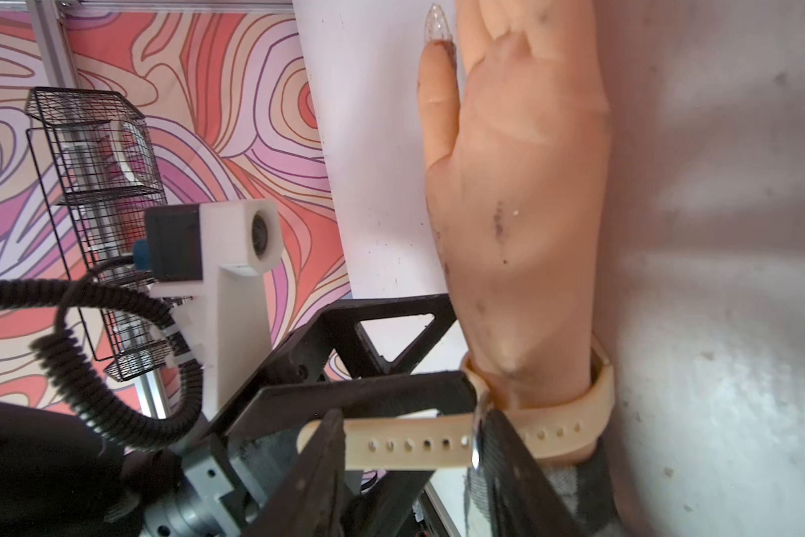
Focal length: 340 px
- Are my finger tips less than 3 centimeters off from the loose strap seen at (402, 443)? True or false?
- True.
